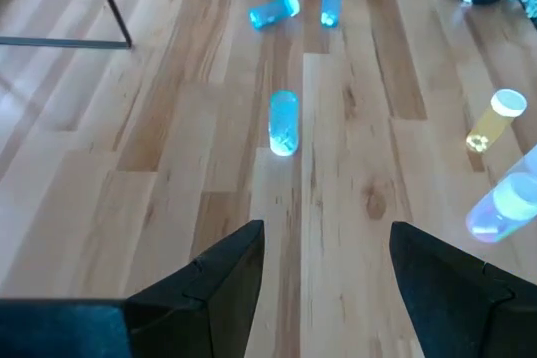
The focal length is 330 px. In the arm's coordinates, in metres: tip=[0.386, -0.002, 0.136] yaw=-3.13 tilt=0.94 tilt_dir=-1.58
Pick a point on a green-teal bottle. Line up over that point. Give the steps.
Green-teal bottle: pixel (281, 124)
Going straight down, the gripper lands at: (314, 320)
Gap right in the picture ~ -0.026 m
Gap up in the picture ~ 0.146 m
Picture right, in the arm's axes = (cos(yaw), sin(yaw)) = (cos(-3.13), sin(-3.13)) = (-1.000, -0.012)
Picture up, in the arm's axes = (-sin(yaw), cos(yaw)) = (0.012, -1.000)
Move = gap right * picture right + gap up * picture up = -0.026 * (-1.000, -0.012) + 0.146 * (0.012, -1.000) = (0.028, -0.146) m
Target = tip + move = (0.386, -0.002) + (0.028, -0.146) = (0.414, -0.148) m
Length of the move = sqrt(0.028**2 + (-0.146)**2) = 0.149 m
Already lined up (within 0.02 m)? 0.149 >= 0.02, so no
